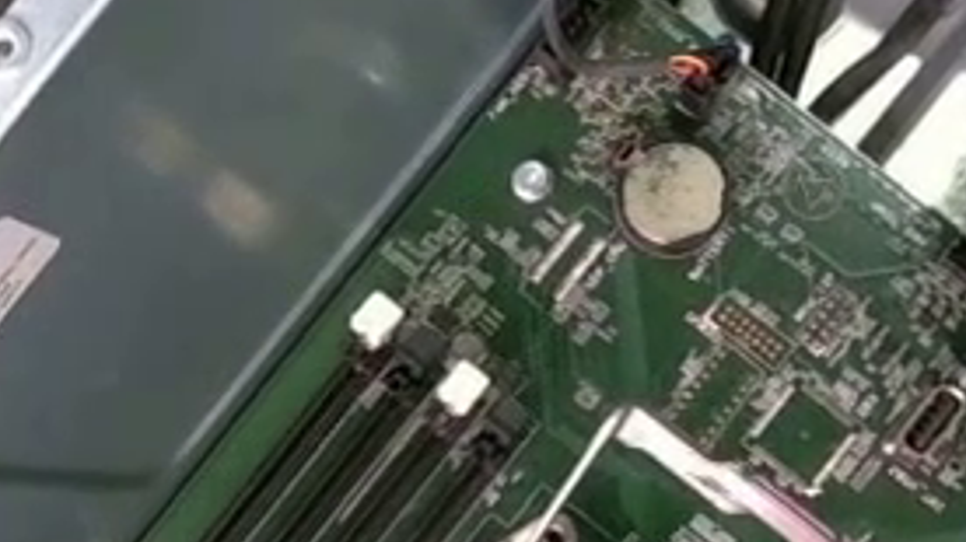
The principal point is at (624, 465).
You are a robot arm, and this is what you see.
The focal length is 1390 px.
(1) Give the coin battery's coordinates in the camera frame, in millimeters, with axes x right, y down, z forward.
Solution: (9, -52, 266)
